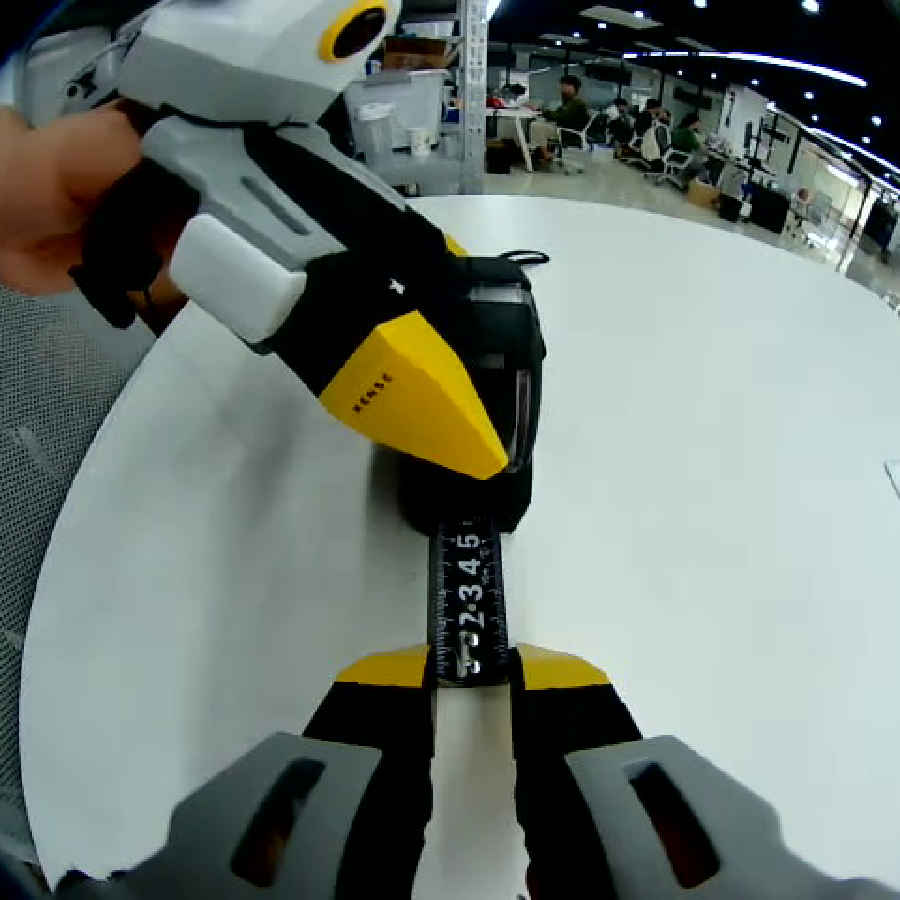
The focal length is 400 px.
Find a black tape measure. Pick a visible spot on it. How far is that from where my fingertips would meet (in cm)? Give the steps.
Where the fingertips would meet: pixel (476, 642), depth ≈ 12.5 cm
Black tape measure: pixel (467, 627), depth ≈ 11.4 cm
Forward = object depth − fingertip depth = 11.4 − 12.5 = -1.1 cm
Right of the fingertips ≈ -0.3 cm
Down from the fingertips ≈ -1.1 cm
Straight-line distance = √(forward² + right² + down²) = √((-1.1)² + (-0.3)² + (-1.1)²) = 1.6 cm
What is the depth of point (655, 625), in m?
0.130
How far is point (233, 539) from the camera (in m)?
0.152
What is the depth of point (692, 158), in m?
3.205
